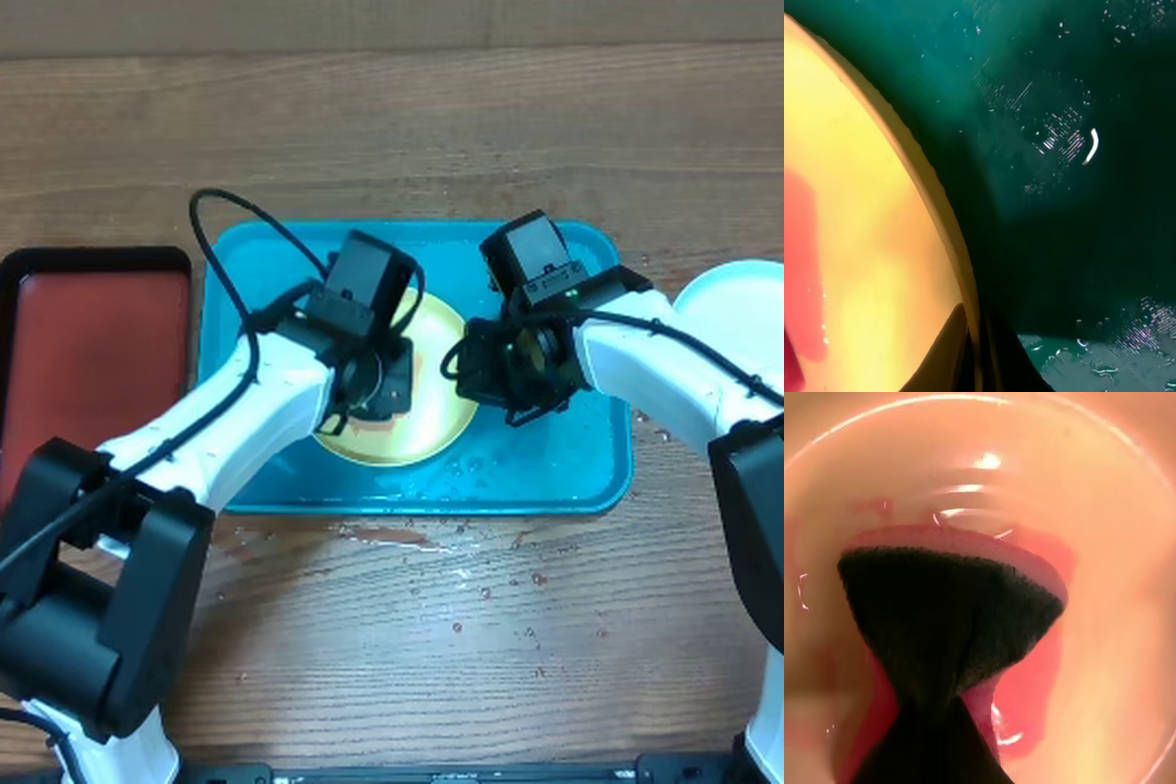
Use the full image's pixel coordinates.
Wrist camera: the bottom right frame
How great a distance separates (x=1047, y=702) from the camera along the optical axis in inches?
4.90

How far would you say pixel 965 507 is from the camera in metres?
0.110

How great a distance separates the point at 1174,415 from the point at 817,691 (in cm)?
13.7

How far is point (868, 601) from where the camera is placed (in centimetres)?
8.5

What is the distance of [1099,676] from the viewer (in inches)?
5.03

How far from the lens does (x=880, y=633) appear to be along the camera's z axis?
85mm

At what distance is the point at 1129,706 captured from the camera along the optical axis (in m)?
0.132

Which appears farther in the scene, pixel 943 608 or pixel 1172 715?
pixel 1172 715

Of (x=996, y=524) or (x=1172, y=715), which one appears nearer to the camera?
(x=996, y=524)

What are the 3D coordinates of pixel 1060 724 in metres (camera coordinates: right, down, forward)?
(0.027, 0.047, 0.127)

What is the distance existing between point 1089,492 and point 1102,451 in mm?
13

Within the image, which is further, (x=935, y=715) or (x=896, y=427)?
(x=896, y=427)

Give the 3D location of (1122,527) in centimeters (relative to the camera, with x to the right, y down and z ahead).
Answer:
(4.6, -2.0, 12.3)

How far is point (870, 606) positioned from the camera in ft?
0.280

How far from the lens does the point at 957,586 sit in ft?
0.272

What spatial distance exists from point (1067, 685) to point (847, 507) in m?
0.093

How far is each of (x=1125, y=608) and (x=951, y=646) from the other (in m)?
0.071
